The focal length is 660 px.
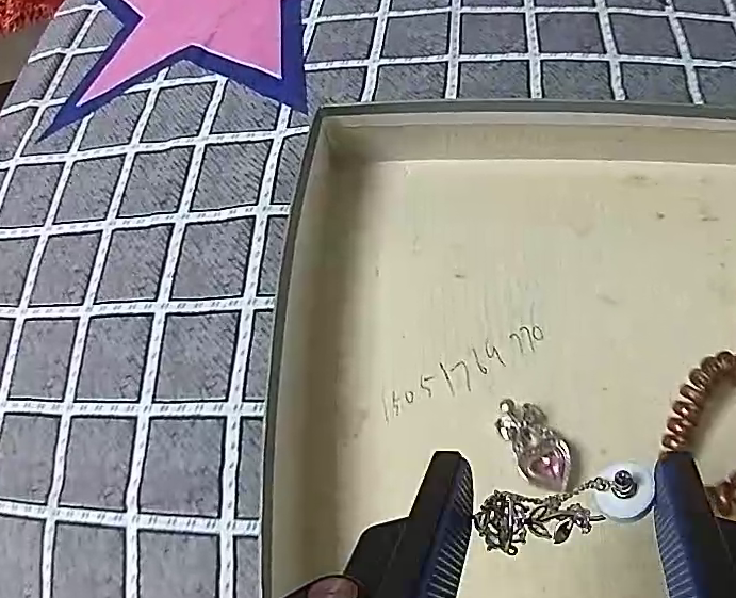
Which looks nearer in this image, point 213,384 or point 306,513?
point 306,513

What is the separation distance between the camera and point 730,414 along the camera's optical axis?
0.674 ft

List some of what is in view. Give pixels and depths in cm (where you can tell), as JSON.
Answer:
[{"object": "heart pendant", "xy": [540, 446], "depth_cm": 20.9}, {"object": "cream tray", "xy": [619, 136], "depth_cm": 25.4}, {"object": "brown coil band", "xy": [722, 426]}, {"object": "white disc", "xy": [620, 499], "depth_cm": 12.1}]

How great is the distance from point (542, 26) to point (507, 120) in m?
0.10

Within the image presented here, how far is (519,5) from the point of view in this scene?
327 millimetres

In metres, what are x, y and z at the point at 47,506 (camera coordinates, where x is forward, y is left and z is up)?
(0.236, 0.136, -0.080)

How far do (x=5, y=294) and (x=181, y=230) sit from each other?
99 millimetres

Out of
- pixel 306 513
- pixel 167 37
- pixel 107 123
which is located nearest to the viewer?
pixel 306 513

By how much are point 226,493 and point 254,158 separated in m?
0.15

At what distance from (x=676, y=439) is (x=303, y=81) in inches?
9.41

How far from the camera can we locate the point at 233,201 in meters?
0.29

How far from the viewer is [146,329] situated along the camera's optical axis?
26.5 cm

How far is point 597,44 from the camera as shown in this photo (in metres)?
0.30

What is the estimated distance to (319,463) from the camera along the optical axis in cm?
22.4

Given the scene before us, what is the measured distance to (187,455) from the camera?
23.7cm

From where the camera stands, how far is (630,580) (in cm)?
18.8

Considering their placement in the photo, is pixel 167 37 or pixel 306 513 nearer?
pixel 306 513

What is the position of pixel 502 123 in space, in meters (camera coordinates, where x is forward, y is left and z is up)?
(0.257, -0.053, 0.072)
